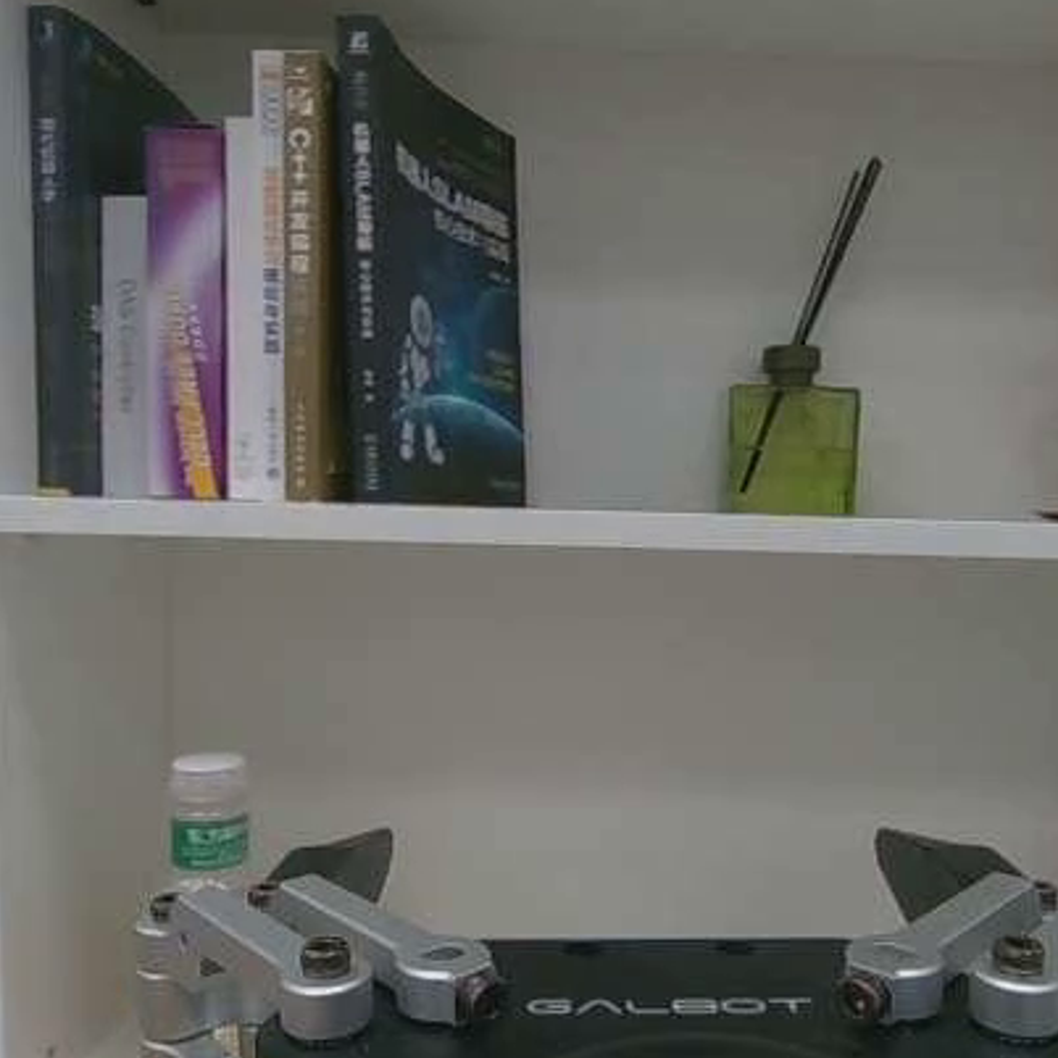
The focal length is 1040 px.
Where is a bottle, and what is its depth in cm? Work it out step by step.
Location: (206, 782)
Edges: (172, 821), (248, 821)
Apparent span = 248 − 172 = 76 px
True span ≈ 4.0 cm
Distance from the camera = focal length × true span / apparent span = 1040 × 4.0 / 76 = 54.7 cm
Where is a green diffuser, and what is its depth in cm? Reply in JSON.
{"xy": [793, 446], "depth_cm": 71.6}
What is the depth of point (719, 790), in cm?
77.8
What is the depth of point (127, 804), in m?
0.691
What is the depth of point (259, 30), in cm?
70.1
